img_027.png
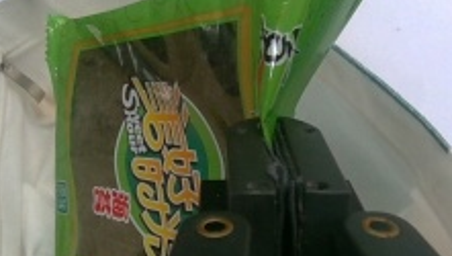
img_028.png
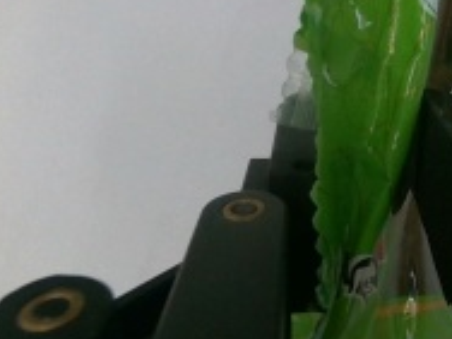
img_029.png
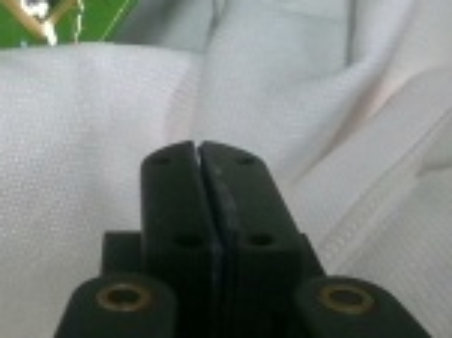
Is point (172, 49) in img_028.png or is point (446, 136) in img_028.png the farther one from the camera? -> point (172, 49) in img_028.png
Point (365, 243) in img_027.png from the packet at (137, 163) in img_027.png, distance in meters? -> 0.106 m
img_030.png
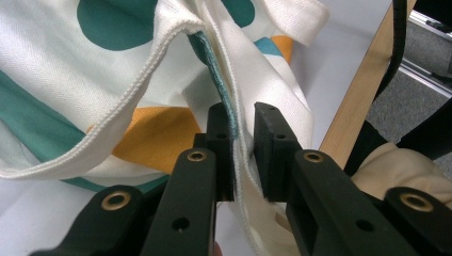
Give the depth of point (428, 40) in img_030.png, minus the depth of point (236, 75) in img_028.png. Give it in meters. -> 0.949 m
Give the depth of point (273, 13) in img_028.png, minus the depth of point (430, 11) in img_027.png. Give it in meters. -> -0.166 m
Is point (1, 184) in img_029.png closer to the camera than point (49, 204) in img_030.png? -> yes
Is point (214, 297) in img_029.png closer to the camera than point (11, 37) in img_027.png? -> yes
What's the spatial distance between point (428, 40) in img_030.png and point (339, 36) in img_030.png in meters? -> 1.313 m
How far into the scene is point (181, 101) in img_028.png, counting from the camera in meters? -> 0.221 m
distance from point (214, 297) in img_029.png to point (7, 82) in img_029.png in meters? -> 0.054 m
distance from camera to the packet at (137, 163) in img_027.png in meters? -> 0.159 m
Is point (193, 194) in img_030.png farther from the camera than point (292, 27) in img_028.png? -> no
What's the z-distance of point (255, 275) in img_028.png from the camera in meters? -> 0.066 m
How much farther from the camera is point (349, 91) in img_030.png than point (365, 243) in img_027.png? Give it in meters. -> 0.172 m
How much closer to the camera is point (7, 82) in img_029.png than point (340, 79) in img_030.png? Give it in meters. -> 0.133 m
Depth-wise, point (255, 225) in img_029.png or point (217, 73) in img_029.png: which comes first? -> point (255, 225) in img_029.png
